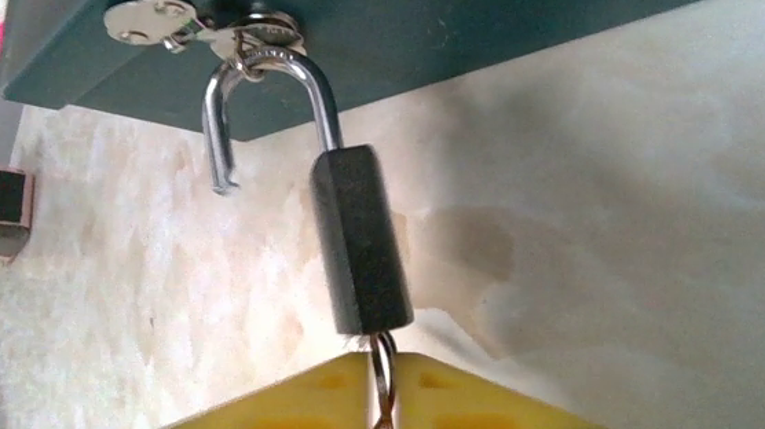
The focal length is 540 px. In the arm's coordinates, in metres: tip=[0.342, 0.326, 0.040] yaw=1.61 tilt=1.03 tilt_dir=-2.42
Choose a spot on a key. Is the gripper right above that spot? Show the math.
Key: pixel (380, 347)
Going straight down, the gripper lands at: (477, 371)
Offset right in the picture ~ 0.004 m
Offset up in the picture ~ 0.006 m
Picture right, in the arm's axes = (cos(yaw), sin(yaw)) = (cos(1.61), sin(1.61)) = (-0.039, 0.999)
Picture up, in the arm's axes = (-sin(yaw), cos(yaw)) = (-0.999, -0.039)
Move = offset right * picture right + offset up * picture up = 0.004 * (-0.039, 0.999) + 0.006 * (-0.999, -0.039) = (-0.006, 0.004) m
New position = tip + move = (0.342, 0.326) + (-0.006, 0.004) = (0.336, 0.330) m
Length of the move = sqrt((-0.006)**2 + 0.004**2) = 0.007 m
Lined up (within 0.02 m)? 0.007 < 0.02, so yes
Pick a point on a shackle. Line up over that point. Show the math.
Shackle: pixel (216, 129)
Going straight down, the gripper lands at: (477, 371)
Offset right in the picture ~ -0.021 m
Offset up in the picture ~ 0.046 m
Picture right, in the arm's axes = (cos(yaw), sin(yaw)) = (cos(1.61), sin(1.61)) = (-0.039, 0.999)
Picture up, in the arm's axes = (-sin(yaw), cos(yaw)) = (-0.999, -0.039)
Move = offset right * picture right + offset up * picture up = -0.021 * (-0.039, 0.999) + 0.046 * (-0.999, -0.039) = (-0.045, -0.023) m
New position = tip + move = (0.342, 0.326) + (-0.045, -0.023) = (0.297, 0.303) m
Length of the move = sqrt((-0.045)**2 + (-0.023)**2) = 0.051 m
Lined up before moving (within 0.02 m)? 0.051 >= 0.02, so no
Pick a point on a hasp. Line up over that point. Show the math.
Hasp: pixel (146, 19)
Going straight down, the gripper lands at: (477, 371)
Offset right in the picture ~ -0.017 m
Offset up in the picture ~ 0.061 m
Picture right, in the arm's axes = (cos(yaw), sin(yaw)) = (cos(1.61), sin(1.61)) = (-0.039, 0.999)
Picture up, in the arm's axes = (-sin(yaw), cos(yaw)) = (-0.999, -0.039)
Move = offset right * picture right + offset up * picture up = -0.017 * (-0.039, 0.999) + 0.061 * (-0.999, -0.039) = (-0.060, -0.019) m
New position = tip + move = (0.342, 0.326) + (-0.060, -0.019) = (0.282, 0.307) m
Length of the move = sqrt((-0.060)**2 + (-0.019)**2) = 0.063 m
Lined up before moving (within 0.02 m)? 0.063 >= 0.02, so no
